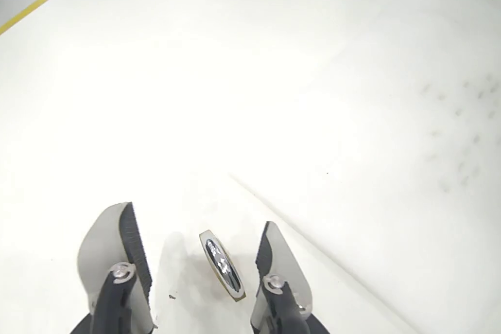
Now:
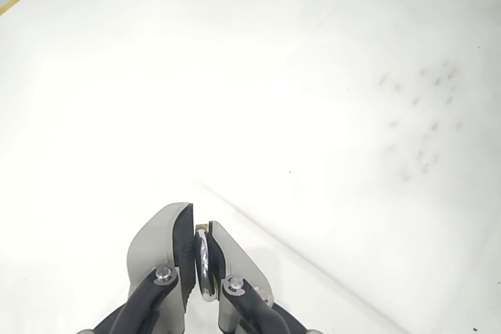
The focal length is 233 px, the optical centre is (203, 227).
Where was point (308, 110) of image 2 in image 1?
[348, 113]
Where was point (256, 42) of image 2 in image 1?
[299, 43]
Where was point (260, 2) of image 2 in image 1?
[305, 4]
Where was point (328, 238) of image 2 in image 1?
[361, 244]
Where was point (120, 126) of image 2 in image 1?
[158, 117]
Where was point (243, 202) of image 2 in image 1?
[277, 200]
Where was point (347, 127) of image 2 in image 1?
[387, 132]
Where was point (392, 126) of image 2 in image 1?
[434, 136]
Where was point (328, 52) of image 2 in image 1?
[372, 57]
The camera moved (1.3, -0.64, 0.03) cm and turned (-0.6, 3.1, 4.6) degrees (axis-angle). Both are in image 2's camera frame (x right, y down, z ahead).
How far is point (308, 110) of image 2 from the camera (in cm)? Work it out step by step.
Same point in image 1: (348, 113)
Lens distortion: too large to triangulate
Estimated depth ≈ 17.8 cm
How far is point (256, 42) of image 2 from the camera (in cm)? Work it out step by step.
Same point in image 1: (299, 43)
Lens distortion: too large to triangulate
Estimated depth ≈ 19.0 cm
